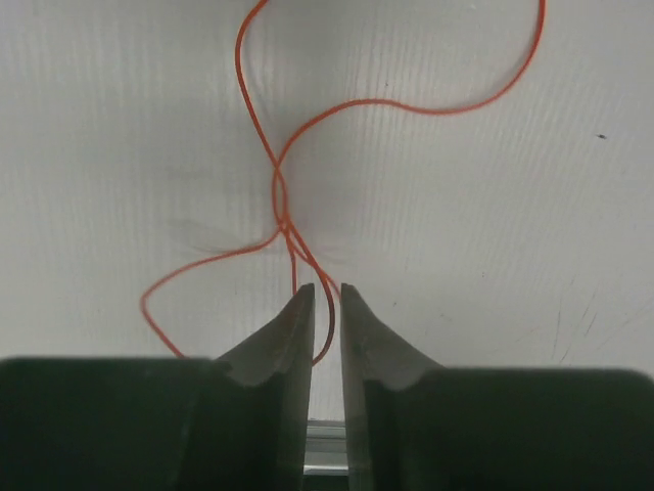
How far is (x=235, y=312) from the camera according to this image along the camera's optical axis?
0.206 metres

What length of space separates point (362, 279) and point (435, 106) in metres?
0.087

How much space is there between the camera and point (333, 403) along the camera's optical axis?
23.7 cm

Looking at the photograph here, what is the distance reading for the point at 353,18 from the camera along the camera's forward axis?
15.2 cm

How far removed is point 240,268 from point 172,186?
0.049m

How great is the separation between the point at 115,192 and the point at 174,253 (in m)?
0.037

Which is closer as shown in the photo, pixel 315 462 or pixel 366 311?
pixel 366 311

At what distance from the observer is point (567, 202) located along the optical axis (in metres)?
0.188

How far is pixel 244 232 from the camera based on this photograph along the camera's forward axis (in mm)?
188

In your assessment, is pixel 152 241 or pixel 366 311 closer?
pixel 366 311

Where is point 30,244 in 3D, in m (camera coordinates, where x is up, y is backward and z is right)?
(0.003, -0.186, -0.140)

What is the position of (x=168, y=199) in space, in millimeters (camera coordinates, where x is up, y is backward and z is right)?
(23, -179, -72)

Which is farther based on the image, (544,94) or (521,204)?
(521,204)

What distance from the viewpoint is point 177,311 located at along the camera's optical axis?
0.205 m

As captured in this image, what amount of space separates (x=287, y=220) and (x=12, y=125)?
0.393 ft

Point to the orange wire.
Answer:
(275, 194)

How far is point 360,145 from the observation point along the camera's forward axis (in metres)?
0.173

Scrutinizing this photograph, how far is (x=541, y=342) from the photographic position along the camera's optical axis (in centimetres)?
22.3
